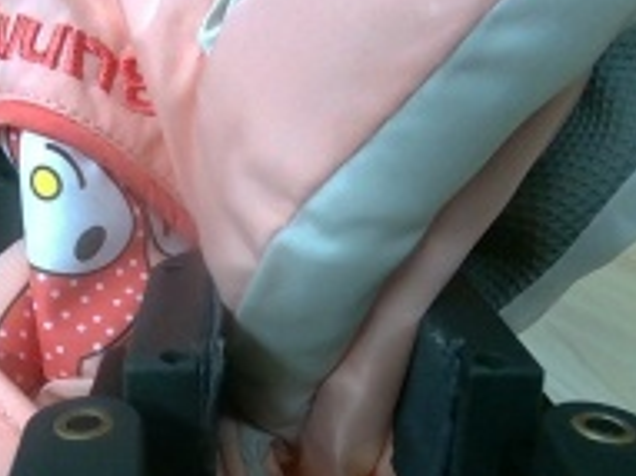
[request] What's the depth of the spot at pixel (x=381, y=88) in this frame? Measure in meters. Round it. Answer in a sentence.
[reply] In camera coordinates, the spot at pixel (x=381, y=88) has a depth of 0.07 m.
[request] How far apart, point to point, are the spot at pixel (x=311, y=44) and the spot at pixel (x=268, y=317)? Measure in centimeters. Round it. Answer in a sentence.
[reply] The 3D distance between the spot at pixel (x=311, y=44) and the spot at pixel (x=268, y=317) comes to 3 cm.
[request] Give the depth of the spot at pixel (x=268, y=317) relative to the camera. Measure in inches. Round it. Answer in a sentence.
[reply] The spot at pixel (x=268, y=317) lies at roughly 3 in from the camera.
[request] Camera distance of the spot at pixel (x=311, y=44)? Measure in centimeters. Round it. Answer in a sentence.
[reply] In this image, the depth of the spot at pixel (x=311, y=44) is roughly 7 cm.
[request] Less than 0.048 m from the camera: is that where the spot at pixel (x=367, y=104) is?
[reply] no
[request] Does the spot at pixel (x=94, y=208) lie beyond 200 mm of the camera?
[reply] no
